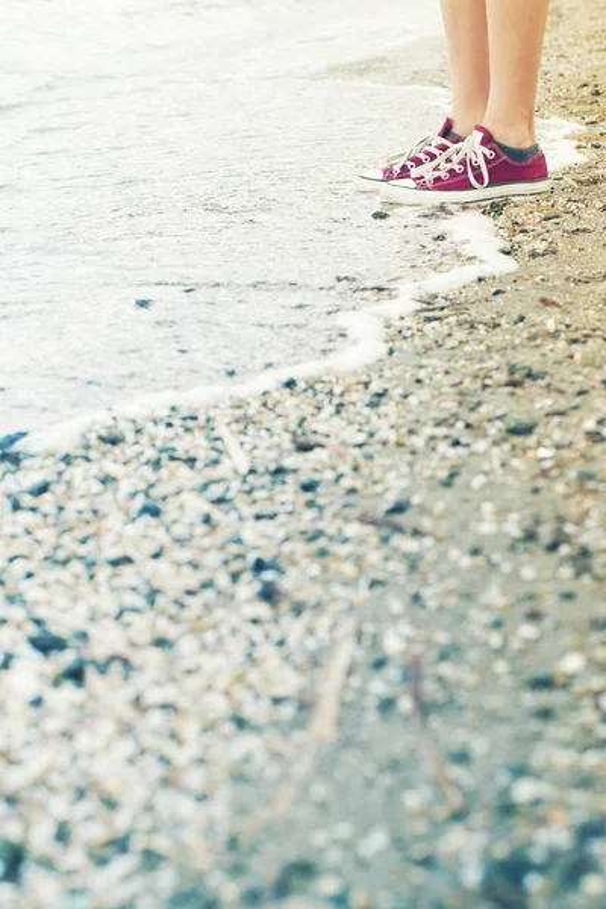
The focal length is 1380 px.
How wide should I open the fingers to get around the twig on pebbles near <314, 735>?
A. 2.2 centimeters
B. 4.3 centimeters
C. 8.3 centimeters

A

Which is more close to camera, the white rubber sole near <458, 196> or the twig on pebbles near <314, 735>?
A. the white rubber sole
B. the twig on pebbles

B

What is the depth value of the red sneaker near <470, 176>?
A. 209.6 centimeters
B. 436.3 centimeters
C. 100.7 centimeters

A

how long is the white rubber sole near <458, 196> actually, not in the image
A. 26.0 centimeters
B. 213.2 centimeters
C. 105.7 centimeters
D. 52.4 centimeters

A

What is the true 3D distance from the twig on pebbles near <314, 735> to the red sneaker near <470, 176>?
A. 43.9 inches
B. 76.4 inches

A

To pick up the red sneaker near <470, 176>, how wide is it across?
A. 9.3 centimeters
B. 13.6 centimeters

A

